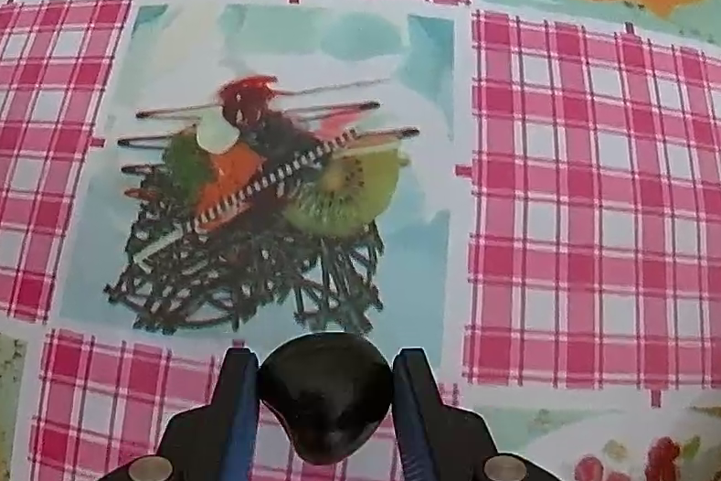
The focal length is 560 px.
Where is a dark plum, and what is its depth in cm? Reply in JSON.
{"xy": [327, 399], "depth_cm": 10.6}
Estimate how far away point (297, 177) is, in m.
0.163
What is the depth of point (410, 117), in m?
0.167
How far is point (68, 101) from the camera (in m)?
0.177
